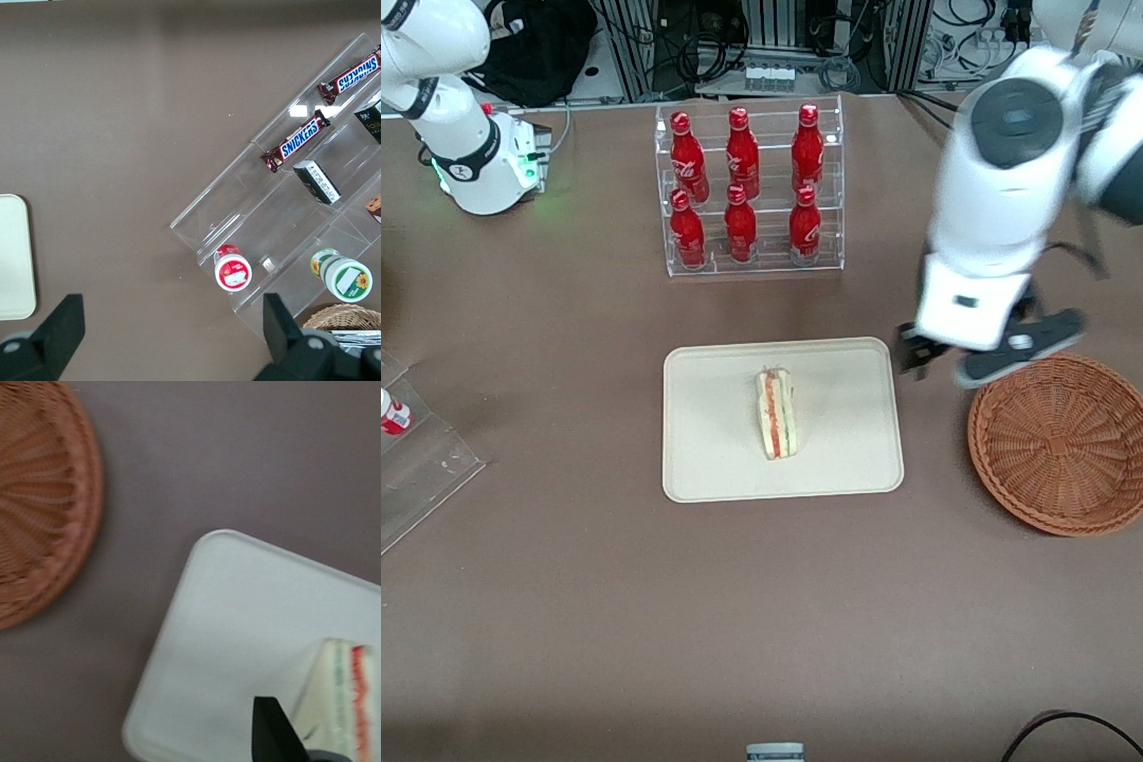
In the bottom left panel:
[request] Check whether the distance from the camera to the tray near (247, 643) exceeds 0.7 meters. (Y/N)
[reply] N
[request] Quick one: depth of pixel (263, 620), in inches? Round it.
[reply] 20
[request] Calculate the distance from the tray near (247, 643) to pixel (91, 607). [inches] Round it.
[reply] 7
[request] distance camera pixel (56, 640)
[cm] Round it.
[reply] 50
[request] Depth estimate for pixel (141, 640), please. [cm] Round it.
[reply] 50
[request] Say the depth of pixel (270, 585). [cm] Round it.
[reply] 49
